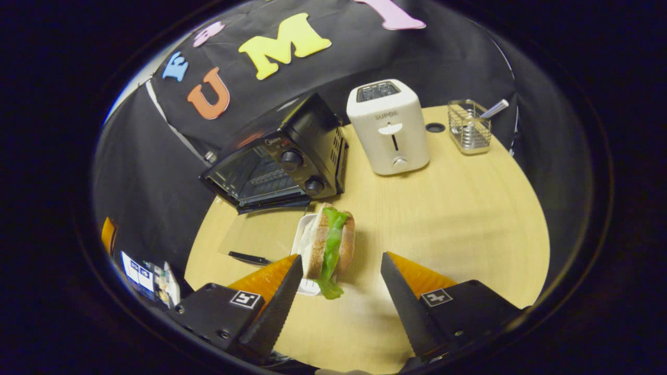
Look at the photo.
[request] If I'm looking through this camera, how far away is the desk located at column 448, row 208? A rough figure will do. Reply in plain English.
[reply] The distance from the camera to the desk located at column 448, row 208 is 22 cm.
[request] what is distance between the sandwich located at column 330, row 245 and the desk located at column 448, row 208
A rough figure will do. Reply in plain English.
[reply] The actual distance between the sandwich located at column 330, row 245 and the desk located at column 448, row 208 is close to 20 cm.
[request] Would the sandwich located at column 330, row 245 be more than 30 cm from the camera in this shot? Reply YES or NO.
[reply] NO
